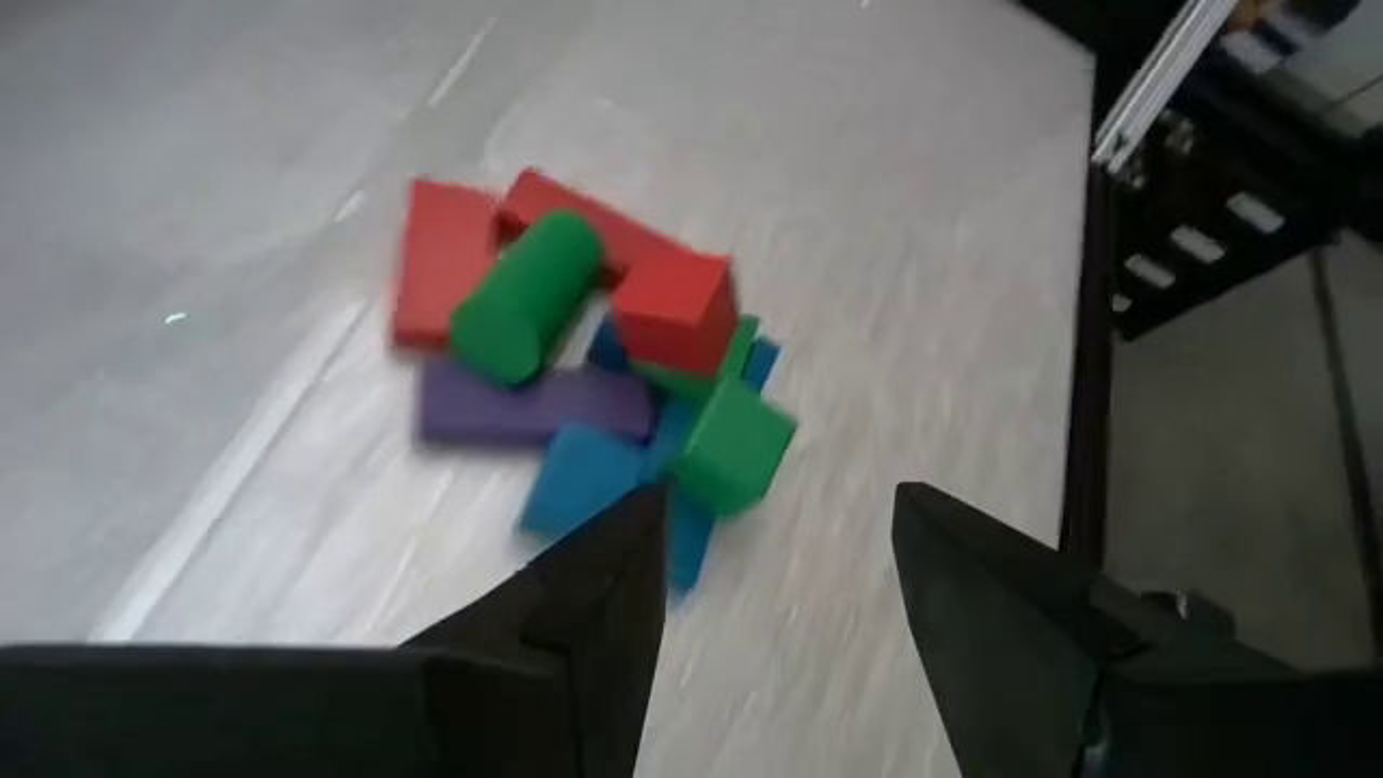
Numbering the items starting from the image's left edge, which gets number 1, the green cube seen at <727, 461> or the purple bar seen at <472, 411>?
The purple bar
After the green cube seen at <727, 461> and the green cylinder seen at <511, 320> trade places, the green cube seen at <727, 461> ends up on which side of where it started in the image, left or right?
Left
